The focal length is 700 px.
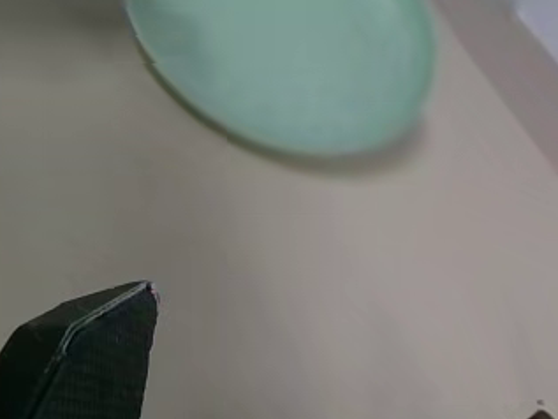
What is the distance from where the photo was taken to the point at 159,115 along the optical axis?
347mm

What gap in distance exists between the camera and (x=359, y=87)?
0.431 meters

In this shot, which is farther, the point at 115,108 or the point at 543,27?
the point at 543,27

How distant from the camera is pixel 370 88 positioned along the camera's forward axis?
0.433 metres

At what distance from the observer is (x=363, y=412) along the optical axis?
27.5 centimetres

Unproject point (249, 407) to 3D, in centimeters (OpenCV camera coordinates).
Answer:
(-1.1, 7.3, 25.2)

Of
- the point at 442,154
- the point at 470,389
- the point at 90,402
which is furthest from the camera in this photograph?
the point at 442,154

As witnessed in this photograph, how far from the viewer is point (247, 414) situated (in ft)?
0.818

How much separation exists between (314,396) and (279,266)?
0.066m

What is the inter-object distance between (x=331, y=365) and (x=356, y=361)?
13 mm

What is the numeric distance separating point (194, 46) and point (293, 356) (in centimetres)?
18.9

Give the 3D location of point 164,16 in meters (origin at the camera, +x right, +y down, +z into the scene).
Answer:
(-0.061, -0.103, 0.388)

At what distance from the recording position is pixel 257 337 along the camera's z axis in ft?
0.912

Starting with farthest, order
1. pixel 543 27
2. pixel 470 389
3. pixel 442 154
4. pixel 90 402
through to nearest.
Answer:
pixel 543 27 → pixel 442 154 → pixel 470 389 → pixel 90 402

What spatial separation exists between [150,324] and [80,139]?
22.5cm

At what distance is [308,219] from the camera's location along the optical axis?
34.6cm

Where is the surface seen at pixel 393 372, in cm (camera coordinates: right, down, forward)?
(5.1, 7.2, 30.0)

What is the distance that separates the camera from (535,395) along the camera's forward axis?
0.333 m

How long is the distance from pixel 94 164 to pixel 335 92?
0.172m

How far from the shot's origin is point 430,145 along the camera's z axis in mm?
473

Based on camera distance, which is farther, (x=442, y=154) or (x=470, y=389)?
(x=442, y=154)

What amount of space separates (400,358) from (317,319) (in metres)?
0.043

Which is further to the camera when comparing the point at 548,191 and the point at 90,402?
the point at 548,191
